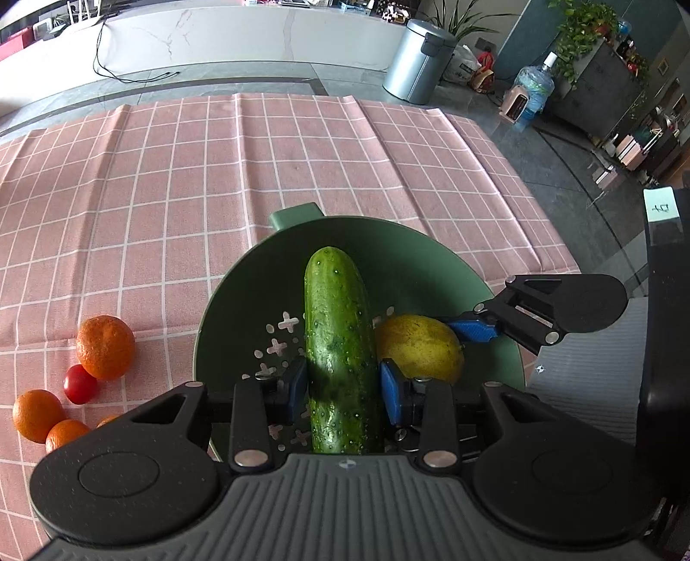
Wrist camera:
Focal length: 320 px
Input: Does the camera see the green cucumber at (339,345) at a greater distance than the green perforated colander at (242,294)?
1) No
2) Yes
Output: 1
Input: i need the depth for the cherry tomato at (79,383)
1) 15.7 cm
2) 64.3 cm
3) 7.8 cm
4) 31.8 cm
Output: 1
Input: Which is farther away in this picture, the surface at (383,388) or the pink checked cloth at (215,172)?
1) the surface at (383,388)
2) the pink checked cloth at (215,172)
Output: 2
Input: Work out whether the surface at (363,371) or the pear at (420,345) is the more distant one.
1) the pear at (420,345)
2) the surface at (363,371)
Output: 1
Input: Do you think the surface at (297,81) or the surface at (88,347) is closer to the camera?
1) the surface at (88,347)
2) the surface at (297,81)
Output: 1
